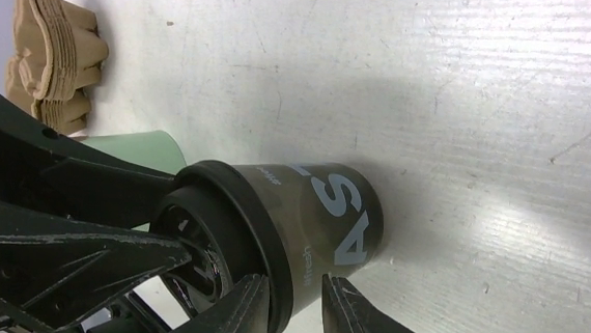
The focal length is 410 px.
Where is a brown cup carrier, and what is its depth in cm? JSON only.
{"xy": [60, 49], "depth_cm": 41.7}
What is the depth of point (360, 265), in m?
0.219
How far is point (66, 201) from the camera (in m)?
0.215
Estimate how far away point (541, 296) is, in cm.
17.8
